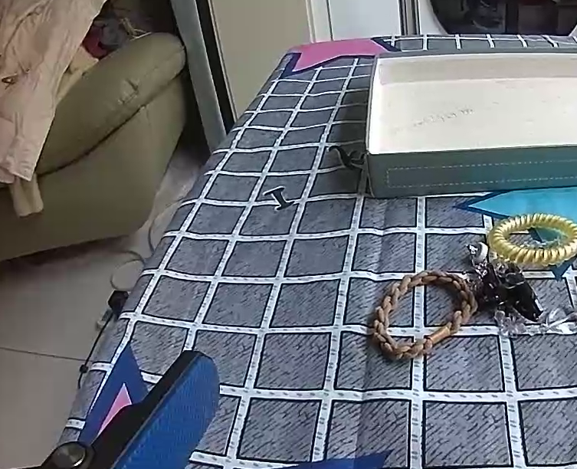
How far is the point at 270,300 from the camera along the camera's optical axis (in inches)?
10.79

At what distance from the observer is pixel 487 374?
0.648ft

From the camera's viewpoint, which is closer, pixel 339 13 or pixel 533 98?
pixel 533 98

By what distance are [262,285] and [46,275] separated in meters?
1.24

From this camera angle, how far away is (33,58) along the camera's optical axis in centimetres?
94.8

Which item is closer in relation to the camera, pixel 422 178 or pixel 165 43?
pixel 422 178

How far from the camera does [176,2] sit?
44.37 inches

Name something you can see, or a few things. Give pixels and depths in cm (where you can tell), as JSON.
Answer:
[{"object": "yellow coil band", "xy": [536, 240]}, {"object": "empty grey tray", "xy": [551, 164], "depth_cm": 27.3}, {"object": "small black pin", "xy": [277, 195], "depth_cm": 35.7}, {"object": "braided tan bracelet", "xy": [422, 312]}]

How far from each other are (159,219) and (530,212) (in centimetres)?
121.3

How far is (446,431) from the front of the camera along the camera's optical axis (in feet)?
0.59

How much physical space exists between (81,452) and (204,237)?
25.9cm

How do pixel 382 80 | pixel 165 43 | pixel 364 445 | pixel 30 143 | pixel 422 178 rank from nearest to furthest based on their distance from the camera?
pixel 364 445, pixel 422 178, pixel 382 80, pixel 30 143, pixel 165 43

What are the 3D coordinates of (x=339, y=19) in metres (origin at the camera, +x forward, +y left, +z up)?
(1.362, -0.131, 0.665)

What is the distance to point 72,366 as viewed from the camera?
1.02 meters

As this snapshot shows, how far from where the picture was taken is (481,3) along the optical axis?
3.885 feet

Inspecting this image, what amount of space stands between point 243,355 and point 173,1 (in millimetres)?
1146

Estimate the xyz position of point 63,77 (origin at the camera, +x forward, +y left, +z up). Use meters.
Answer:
(1.009, 0.565, 0.359)

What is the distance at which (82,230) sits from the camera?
3.744 feet
